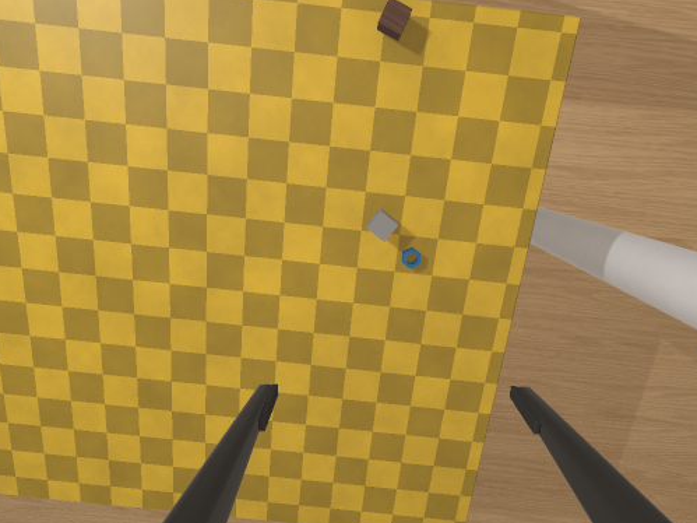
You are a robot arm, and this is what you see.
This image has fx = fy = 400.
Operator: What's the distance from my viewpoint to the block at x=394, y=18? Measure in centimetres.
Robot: roughly 36 centimetres
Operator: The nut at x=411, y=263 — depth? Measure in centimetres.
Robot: roughly 43 centimetres
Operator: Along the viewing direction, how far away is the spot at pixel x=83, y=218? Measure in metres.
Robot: roughly 0.44 metres
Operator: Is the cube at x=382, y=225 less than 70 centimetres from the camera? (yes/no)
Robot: yes
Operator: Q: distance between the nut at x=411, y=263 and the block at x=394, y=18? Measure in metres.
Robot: roughly 0.23 metres
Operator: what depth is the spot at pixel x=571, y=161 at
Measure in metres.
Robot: roughly 1.10 metres
